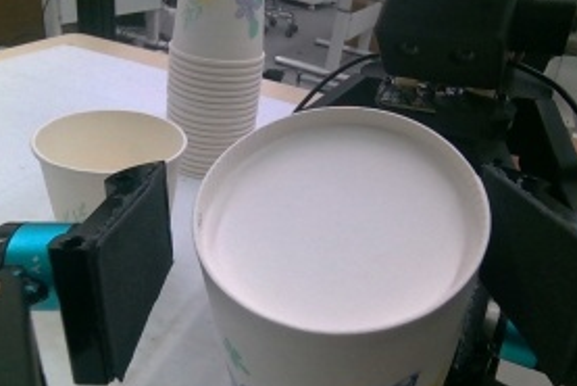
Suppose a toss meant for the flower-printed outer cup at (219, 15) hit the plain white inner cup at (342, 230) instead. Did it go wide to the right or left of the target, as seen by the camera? right
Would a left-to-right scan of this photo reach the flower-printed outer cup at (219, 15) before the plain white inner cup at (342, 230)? yes
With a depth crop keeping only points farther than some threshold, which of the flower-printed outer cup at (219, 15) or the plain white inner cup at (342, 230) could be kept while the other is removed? the flower-printed outer cup
